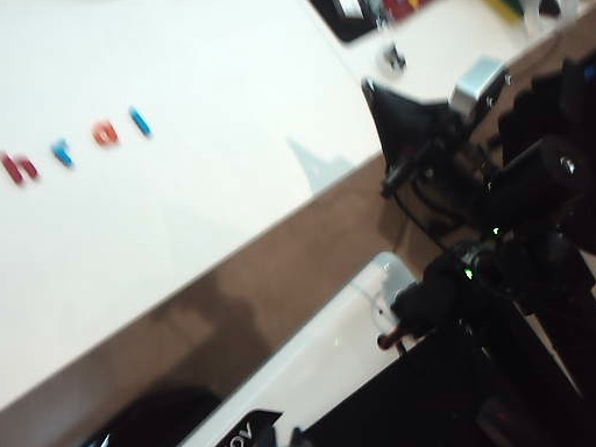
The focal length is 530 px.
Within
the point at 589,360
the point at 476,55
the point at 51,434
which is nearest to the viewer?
the point at 589,360

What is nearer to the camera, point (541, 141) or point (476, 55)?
point (541, 141)

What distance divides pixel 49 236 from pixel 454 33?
2.529 ft

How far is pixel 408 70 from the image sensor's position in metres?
0.845

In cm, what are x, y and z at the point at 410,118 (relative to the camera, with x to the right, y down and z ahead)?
(10.7, -10.0, 50.0)

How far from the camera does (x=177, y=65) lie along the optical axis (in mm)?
632

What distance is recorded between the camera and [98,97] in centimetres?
56.9

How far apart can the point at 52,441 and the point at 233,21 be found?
907 millimetres

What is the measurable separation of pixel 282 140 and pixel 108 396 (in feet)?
2.638

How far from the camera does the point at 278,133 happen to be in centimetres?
66.8

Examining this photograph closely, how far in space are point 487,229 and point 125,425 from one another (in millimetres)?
890

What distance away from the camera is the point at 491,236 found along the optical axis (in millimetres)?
505

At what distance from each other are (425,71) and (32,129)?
0.598m

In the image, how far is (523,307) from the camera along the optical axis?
500 mm

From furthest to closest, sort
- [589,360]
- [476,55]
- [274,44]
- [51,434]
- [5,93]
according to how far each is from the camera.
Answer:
[51,434]
[476,55]
[274,44]
[5,93]
[589,360]

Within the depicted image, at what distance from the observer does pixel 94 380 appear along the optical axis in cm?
118.0

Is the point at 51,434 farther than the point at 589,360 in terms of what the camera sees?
Yes

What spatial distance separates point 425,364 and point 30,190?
431mm

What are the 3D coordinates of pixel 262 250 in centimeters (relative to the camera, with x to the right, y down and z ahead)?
(-10.0, 7.8, 149.8)

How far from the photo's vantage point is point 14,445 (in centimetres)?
107.1

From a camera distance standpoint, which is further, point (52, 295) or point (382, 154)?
point (382, 154)

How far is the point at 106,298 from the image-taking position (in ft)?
1.630

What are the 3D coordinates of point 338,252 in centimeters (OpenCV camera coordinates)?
(12.4, 8.8, 161.6)
